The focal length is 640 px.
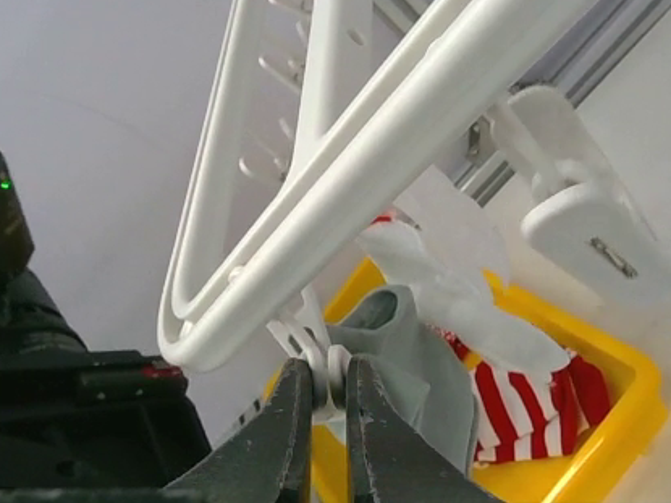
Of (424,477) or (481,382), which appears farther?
(481,382)

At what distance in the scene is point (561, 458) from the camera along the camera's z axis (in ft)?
1.514

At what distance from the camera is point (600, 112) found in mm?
658

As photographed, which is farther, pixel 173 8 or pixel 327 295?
pixel 327 295

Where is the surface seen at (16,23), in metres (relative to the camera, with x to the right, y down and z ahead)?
(-0.281, -0.201, 0.572)

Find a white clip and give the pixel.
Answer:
[581,209]

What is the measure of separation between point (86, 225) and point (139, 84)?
0.158 meters

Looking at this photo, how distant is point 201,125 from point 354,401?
1.910ft

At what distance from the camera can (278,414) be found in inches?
4.06

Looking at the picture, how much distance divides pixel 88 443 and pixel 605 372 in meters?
0.370

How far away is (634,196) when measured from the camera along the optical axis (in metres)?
0.562

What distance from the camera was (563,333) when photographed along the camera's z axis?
467mm

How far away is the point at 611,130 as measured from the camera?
0.631m

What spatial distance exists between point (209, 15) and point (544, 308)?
40.6cm

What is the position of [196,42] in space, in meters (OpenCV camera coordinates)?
(-0.133, -0.199, 0.619)

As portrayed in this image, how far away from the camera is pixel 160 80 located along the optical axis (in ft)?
2.048

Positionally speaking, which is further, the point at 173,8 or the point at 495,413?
the point at 173,8

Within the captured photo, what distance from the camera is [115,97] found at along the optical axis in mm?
621
